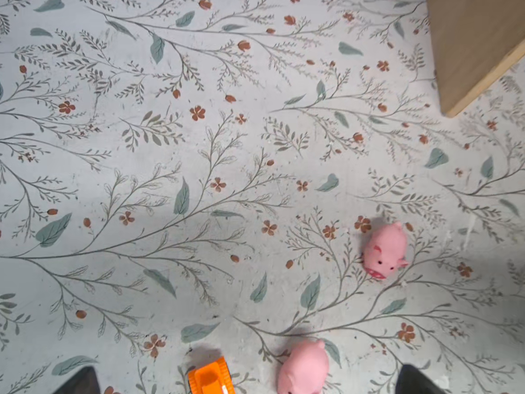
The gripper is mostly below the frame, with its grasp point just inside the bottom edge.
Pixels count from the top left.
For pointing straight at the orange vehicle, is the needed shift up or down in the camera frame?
The gripper should go down.

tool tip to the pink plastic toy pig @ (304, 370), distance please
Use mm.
144 millimeters, roughly.

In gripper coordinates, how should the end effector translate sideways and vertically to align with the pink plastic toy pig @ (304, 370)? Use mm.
It's 44 millimeters to the right and 107 millimeters down in the gripper's frame.

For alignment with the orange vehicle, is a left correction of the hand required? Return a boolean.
true

